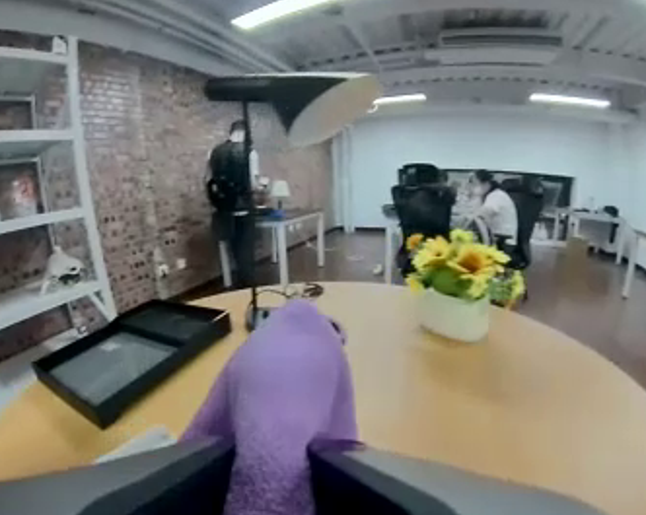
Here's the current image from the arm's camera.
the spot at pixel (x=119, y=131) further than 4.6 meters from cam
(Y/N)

N

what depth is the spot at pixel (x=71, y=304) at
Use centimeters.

Approx. 156.3 centimeters

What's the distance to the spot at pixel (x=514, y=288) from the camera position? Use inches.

Approx. 17.3 inches

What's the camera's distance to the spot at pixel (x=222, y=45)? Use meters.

Approx. 2.634 meters

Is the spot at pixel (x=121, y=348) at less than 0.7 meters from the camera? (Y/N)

Y

